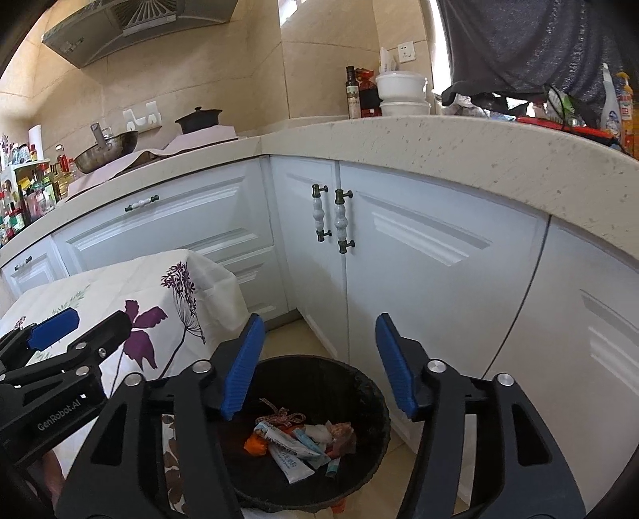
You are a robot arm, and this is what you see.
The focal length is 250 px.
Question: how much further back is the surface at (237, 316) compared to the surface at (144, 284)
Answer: 21.8 centimeters

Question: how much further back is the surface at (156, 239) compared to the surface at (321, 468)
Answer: 33.7 centimeters

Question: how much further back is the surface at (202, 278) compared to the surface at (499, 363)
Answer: 23.0 centimeters

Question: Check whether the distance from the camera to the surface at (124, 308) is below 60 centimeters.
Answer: yes

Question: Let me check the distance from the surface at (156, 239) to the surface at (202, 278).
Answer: 35.1 centimeters

